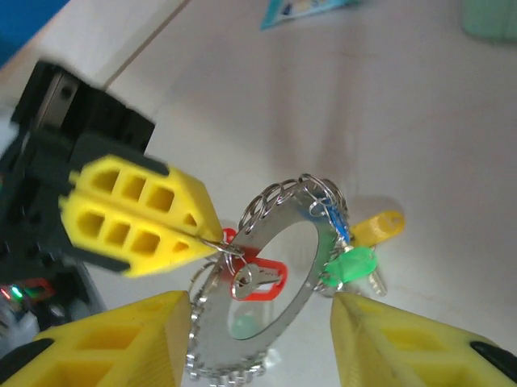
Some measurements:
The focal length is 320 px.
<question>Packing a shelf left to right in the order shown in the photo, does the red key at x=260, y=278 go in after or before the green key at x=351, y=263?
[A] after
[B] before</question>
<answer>[B]</answer>
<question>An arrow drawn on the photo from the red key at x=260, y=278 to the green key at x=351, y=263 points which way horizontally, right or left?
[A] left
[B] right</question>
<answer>[B]</answer>
